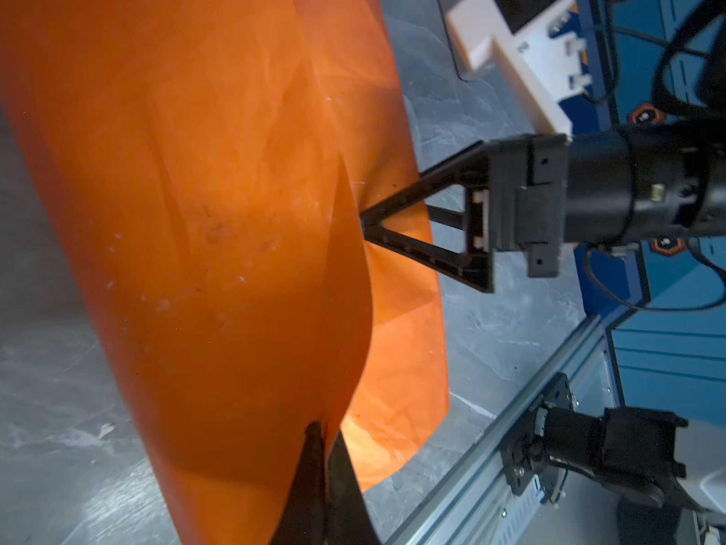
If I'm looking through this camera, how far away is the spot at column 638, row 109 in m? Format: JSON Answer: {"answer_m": 0.562}
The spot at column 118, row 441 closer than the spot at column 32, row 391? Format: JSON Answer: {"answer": false}
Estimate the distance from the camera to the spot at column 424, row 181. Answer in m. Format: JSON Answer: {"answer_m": 0.161}
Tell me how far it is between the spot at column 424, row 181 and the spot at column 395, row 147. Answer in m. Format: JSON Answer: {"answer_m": 0.060}
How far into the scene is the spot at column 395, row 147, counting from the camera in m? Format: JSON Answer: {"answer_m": 0.209}
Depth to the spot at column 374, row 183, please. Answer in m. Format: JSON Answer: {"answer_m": 0.196}
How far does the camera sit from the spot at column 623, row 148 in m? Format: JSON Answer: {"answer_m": 0.168}
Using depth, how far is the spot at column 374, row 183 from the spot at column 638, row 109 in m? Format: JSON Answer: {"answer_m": 0.607}
